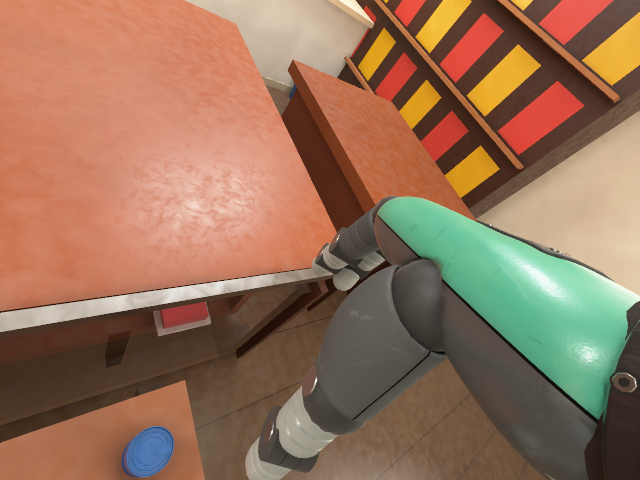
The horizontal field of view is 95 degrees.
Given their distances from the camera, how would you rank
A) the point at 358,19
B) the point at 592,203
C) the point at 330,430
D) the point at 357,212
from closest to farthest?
1. the point at 330,430
2. the point at 357,212
3. the point at 592,203
4. the point at 358,19

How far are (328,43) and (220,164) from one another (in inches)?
118.72

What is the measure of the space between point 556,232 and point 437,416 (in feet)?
6.010

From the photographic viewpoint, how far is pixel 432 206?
122mm

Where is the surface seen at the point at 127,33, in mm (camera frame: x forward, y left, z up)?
(1019, 668, 717)

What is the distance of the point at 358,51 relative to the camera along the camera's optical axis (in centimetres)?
335.9

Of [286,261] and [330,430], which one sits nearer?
[330,430]

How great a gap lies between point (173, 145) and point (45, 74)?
0.331 m

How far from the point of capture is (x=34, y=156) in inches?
24.67

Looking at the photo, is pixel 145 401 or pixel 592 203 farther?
pixel 592 203

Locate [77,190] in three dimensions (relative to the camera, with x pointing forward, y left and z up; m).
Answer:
(0.636, 0.526, 0.107)

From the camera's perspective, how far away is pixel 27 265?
0.519 meters

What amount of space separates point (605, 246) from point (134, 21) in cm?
326.6

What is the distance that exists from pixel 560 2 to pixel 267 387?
3.102 meters

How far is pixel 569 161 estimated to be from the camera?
242.8 centimetres

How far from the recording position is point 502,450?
86.92 inches

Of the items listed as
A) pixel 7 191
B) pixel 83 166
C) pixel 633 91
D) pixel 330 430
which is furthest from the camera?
pixel 633 91

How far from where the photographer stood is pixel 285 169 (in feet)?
3.555

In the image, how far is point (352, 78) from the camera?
3.447 m

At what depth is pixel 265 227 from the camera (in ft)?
2.865

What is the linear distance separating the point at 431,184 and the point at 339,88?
850 millimetres

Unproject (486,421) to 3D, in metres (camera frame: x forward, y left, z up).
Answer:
(2.285, -1.297, -1.413)

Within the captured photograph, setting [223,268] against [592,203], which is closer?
[223,268]
